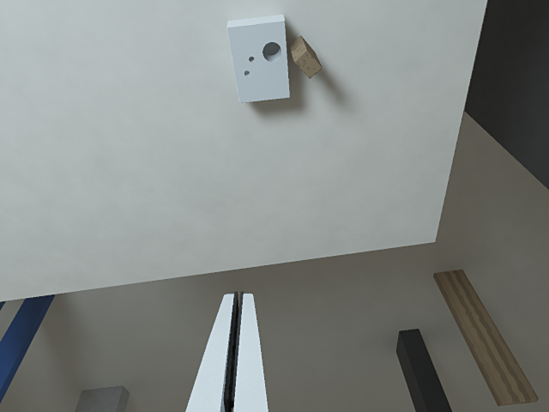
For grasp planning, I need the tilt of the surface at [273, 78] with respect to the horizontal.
Approximately 0°.
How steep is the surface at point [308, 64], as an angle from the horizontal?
Approximately 0°.
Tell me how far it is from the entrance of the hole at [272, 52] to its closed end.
Approximately 23 mm.
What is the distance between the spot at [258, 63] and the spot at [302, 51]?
Approximately 52 mm.
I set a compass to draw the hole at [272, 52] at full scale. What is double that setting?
Approximately 20 mm.
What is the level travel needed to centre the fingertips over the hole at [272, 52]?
Approximately 32 mm.
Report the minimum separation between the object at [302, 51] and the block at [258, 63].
Approximately 5 mm.
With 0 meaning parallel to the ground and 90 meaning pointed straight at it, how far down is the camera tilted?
Approximately 50°.
